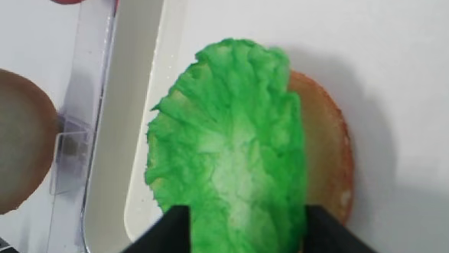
1. If I want the fingers aimed exactly at the lettuce leaf at (x=226, y=141), how do I shift them without going forward?
Move the gripper 6 millimeters left and 27 millimeters up.
2. How far forward of the tool tip is the lettuce leaf at (x=226, y=141), along the tool axis?
About 11 millimeters along the axis.
